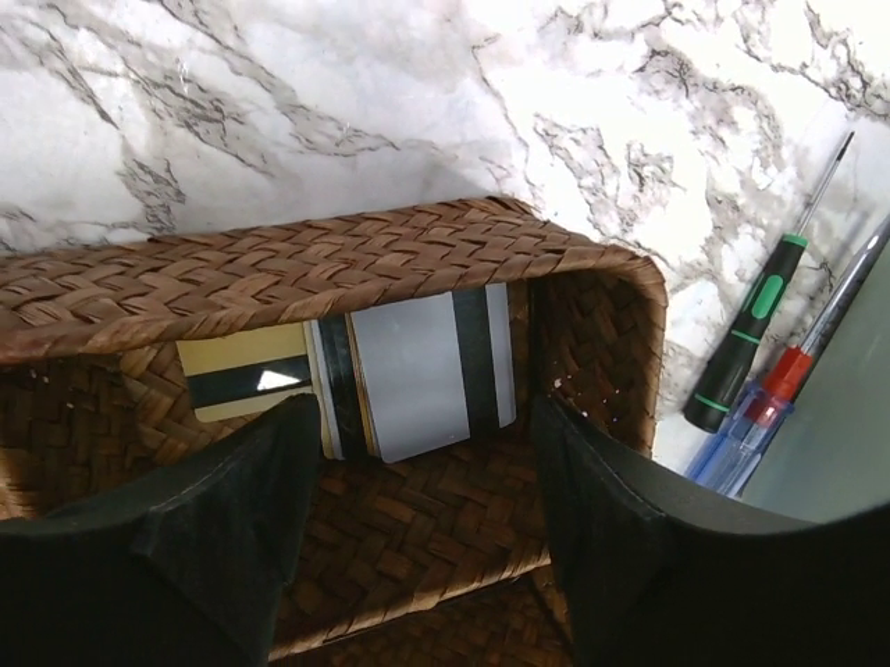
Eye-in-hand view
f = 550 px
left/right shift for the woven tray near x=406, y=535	0.7 cm left
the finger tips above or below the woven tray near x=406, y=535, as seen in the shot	above
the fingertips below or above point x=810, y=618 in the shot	above
